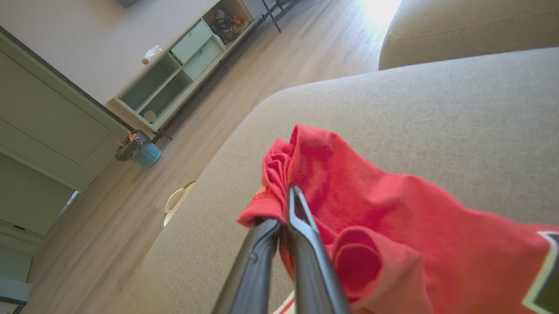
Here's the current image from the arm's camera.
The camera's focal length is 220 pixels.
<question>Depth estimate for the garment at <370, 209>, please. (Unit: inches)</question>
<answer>5.6 in</answer>
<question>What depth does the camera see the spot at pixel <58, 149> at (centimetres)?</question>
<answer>209.2 cm</answer>
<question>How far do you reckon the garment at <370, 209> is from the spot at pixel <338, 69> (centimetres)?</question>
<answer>122.1 cm</answer>
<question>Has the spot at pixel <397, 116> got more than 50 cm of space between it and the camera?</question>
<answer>No</answer>
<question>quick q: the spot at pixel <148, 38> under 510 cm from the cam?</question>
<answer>Yes</answer>
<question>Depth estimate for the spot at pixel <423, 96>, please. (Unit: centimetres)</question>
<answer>26.1 cm</answer>
